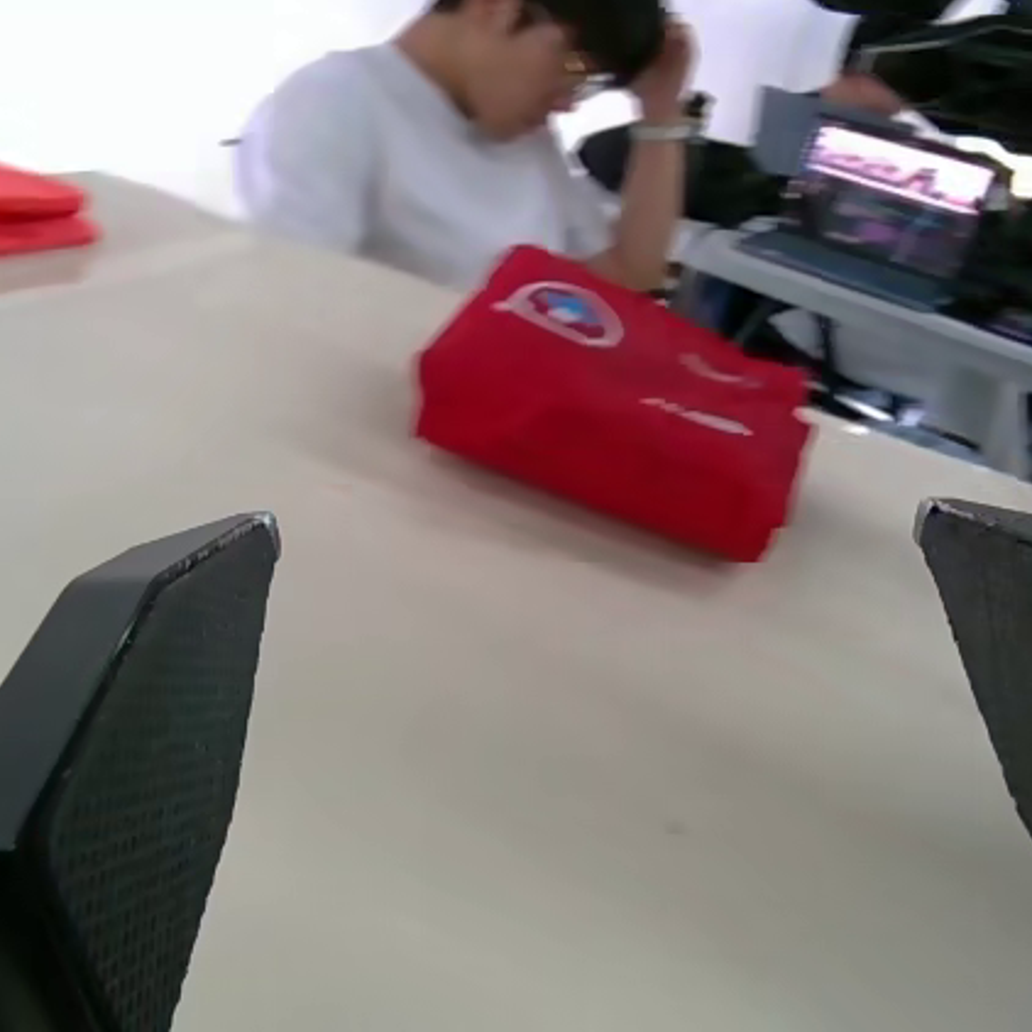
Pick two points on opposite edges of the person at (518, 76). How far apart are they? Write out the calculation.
True span ≈ 37.0 cm
Edge pixels: (320, 58), (681, 91)
Span in the image = √((681 − 320)² + (91 − 58)²) = 363 px
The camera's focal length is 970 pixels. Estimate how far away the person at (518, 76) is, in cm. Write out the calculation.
Distance from the camera = focal length × true span ÷ span in the image = 970 × 37.0 ÷ 363 = 98.9 cm
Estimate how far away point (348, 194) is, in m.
0.864
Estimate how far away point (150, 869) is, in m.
0.070
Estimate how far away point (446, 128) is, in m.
1.001
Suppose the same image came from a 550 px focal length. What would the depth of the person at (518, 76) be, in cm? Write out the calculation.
Distance from the camera = focal length × true span ÷ span in the image = 550 × 37.0 ÷ 363 = 56.1 cm
